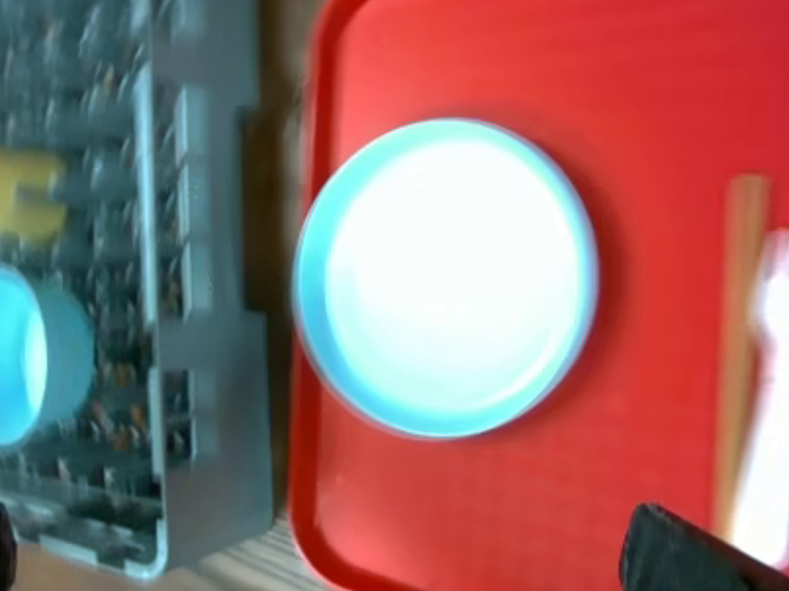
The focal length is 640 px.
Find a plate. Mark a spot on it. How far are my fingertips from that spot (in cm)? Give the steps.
Where the fingertips would meet: at (315, 533), depth ≈ 9.5 cm
Plate: at (447, 271), depth ≈ 39.3 cm
Forward = object depth − fingertip depth = 39.3 − 9.5 = 29.8 cm
Right of the fingertips ≈ 8.1 cm
Down from the fingertips ≈ -5.3 cm
Total distance = √(forward² + right² + down²) = √(29.8² + 8.1² + (-5.3)²) = 31.3 cm
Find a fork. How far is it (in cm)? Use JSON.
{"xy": [784, 400], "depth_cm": 29.4}
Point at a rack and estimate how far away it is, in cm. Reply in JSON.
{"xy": [208, 243], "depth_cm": 43.4}
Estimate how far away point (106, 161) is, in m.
0.538
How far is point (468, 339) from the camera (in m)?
0.386
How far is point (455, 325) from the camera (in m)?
0.391
